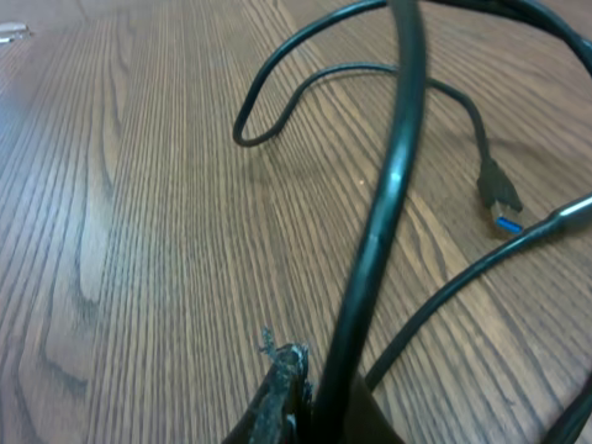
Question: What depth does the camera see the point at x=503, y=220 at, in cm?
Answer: 17.0 cm

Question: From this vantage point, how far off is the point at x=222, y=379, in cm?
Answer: 15.4 cm

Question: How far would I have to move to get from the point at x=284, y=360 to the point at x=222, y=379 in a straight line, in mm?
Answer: 79 mm

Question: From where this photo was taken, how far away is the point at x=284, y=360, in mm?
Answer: 85 mm

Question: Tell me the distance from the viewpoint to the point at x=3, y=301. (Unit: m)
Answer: 0.206 m

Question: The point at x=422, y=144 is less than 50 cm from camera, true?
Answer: yes

